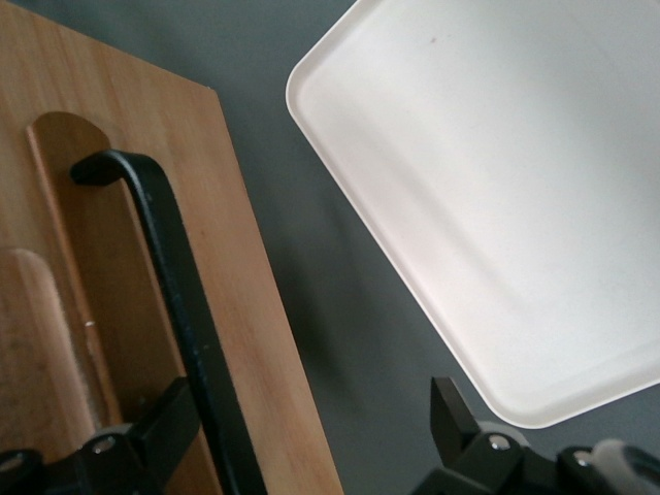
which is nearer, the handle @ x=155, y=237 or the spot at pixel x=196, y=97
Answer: the handle @ x=155, y=237
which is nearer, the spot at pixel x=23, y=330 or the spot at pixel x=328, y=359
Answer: the spot at pixel x=23, y=330
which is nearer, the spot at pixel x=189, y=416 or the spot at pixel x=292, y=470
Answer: the spot at pixel x=189, y=416
